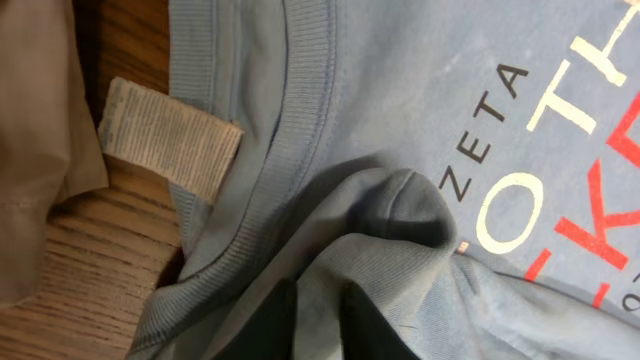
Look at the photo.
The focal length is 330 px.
the move, not forward, that aims the claw at the beige garment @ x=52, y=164, in cm? Round it. Reply in plain English. Answer: Lining the jaws up with the beige garment requires a translation of 7 centimeters left and 4 centimeters up.
how much do i slide the jaws over and up or down so they're lined up on the cloth @ x=474, y=91
(in cm) Round it. Reply in plain English. Answer: Centering the claw on the cloth @ x=474, y=91 means moving it 6 centimeters right and 5 centimeters up.
What is the forward (approach-axis) distance from the jaw tips to the cloth @ x=474, y=91, in cm? Round it. Reply in plain English. Answer: The remaining forward travel before the fingers are even with the cloth @ x=474, y=91 is 6 centimeters.
How far does the arm still need to advance before the fingertips are even with the beige garment, in cm? Round it. Reply in plain English. Answer: Projected onto the approach axis, the distance from the fingertips to the beige garment comes to 1 centimeter.
